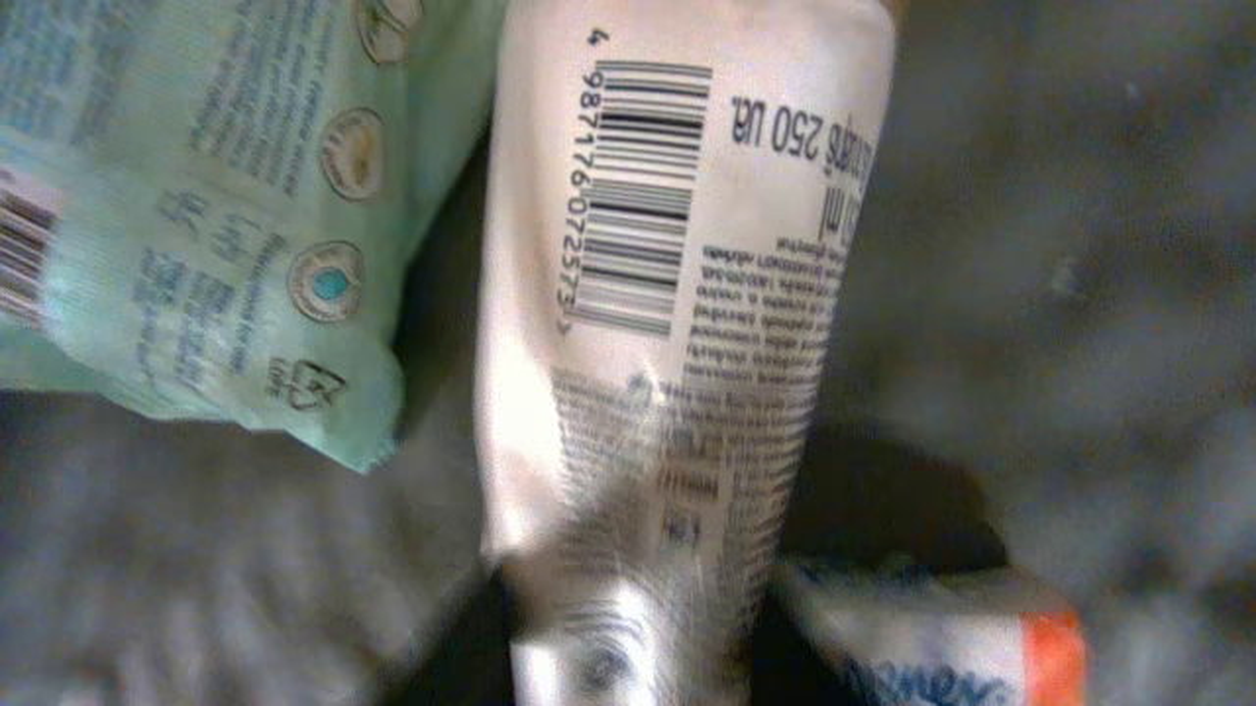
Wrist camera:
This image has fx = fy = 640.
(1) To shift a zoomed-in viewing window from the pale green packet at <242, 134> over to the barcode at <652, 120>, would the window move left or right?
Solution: right
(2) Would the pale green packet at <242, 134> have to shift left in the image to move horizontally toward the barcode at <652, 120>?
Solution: no
